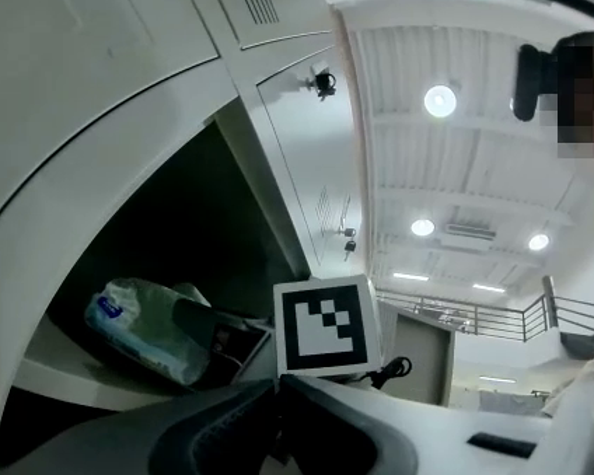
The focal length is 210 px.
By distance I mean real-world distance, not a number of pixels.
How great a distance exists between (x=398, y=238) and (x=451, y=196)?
1703 millimetres

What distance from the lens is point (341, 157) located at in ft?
1.46

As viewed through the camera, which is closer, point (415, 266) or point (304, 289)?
point (304, 289)

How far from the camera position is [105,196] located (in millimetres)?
68

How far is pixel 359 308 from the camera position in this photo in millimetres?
126

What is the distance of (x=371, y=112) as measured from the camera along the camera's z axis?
3.52 m

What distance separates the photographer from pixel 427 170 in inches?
152.25

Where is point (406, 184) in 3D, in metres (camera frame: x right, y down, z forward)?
(2.278, -1.154, 4.239)

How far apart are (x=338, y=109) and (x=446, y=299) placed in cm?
578.7

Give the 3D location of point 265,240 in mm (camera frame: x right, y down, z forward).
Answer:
(-39, 3, 261)

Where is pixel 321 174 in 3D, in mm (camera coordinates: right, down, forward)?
(38, -97, 327)

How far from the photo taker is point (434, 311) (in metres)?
4.37

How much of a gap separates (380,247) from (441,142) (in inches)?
116.56

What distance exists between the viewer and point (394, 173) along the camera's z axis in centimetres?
418.7

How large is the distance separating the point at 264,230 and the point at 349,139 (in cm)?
40.2

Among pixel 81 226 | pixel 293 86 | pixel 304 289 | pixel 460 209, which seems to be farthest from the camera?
pixel 460 209

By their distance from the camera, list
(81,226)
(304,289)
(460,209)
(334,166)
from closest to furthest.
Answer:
1. (81,226)
2. (304,289)
3. (334,166)
4. (460,209)

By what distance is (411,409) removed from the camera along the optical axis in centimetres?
5.7

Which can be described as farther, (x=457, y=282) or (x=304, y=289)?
(x=457, y=282)

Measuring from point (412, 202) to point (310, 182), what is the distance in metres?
4.80

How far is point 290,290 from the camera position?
0.451 ft

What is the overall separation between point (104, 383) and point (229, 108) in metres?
0.22

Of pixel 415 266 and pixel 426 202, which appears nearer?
pixel 426 202
